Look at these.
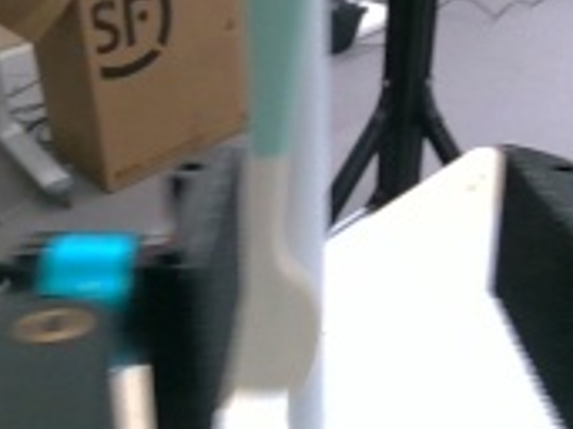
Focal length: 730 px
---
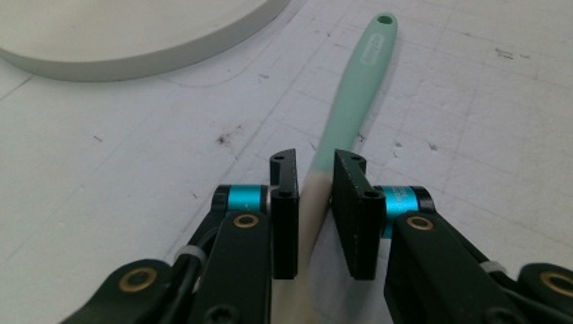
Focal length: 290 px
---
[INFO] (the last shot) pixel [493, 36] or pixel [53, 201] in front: Pixel [53, 201]
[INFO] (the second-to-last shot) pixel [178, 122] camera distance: 6.3 ft
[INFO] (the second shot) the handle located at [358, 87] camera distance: 0.4 ft
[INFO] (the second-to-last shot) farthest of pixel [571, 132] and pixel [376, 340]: Pixel [571, 132]
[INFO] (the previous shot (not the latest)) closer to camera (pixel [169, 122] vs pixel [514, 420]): Pixel [514, 420]
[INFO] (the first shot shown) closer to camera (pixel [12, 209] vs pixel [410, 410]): Pixel [410, 410]
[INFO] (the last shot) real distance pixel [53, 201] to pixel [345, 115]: 0.4 ft
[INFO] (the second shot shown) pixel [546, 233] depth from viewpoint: 0.3 ft
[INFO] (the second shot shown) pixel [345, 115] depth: 0.4 ft
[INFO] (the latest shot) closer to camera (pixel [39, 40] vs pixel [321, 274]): Pixel [321, 274]
